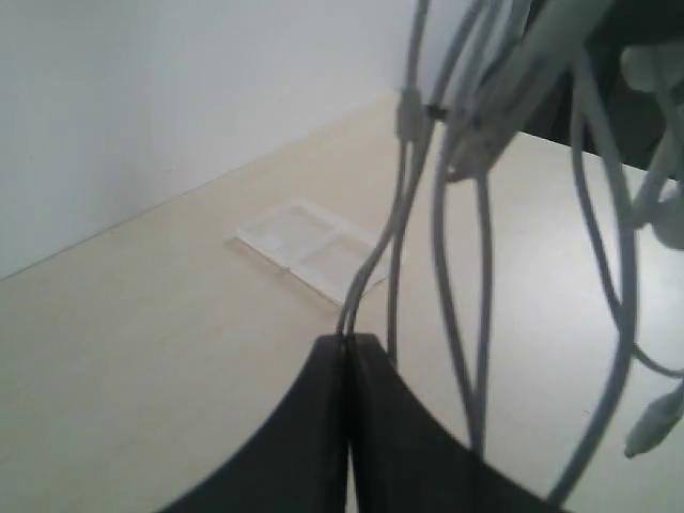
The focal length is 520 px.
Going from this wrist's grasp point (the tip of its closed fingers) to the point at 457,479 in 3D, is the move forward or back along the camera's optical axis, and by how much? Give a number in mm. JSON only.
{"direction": "back", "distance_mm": 55}

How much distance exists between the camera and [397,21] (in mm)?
974

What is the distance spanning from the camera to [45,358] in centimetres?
50.2

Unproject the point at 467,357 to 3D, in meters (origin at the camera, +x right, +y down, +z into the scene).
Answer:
(0.125, 0.123, 0.518)

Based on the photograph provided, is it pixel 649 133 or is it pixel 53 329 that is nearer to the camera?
pixel 53 329

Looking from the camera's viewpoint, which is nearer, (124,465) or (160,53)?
(124,465)

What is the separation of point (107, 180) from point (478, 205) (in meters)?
0.48

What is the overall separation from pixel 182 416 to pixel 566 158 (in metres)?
0.71

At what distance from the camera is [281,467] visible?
68 mm

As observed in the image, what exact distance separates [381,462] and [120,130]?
2.058ft

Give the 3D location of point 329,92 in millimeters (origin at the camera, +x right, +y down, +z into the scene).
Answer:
(-18, -240, 902)

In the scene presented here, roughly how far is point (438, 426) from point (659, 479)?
0.46 metres

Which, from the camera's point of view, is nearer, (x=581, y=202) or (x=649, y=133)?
(x=581, y=202)

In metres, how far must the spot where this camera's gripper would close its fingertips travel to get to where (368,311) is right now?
0.45

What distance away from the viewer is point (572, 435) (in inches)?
17.85

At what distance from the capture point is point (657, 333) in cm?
55.6

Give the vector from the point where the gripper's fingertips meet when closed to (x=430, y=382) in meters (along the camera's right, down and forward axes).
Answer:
(0.082, 0.108, 0.373)

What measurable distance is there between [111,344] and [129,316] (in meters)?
0.04

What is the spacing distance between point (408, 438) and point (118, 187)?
0.65 metres

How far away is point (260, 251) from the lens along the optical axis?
0.64 metres

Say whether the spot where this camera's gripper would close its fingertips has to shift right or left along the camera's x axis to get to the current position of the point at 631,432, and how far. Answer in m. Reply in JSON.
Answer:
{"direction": "right", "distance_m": 0.249}

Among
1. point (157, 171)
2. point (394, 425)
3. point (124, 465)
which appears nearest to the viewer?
point (394, 425)

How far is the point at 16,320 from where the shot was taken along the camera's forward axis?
540 millimetres

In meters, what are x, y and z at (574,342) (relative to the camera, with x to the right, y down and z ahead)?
(0.239, 0.112, 0.541)

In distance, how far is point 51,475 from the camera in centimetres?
41.1

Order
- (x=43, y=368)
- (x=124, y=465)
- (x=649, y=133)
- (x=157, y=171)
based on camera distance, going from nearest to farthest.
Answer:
(x=124, y=465) → (x=43, y=368) → (x=157, y=171) → (x=649, y=133)

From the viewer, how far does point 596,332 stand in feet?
1.81
